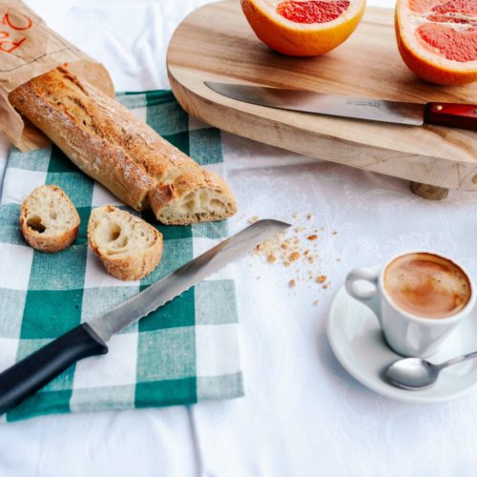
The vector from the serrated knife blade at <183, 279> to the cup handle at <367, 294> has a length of 139 millimetres.
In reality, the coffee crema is 57 millimetres wide.
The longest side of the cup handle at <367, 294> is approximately 38 millimetres.
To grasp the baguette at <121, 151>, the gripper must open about 58 millimetres.
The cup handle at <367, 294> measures 19 millimetres across.
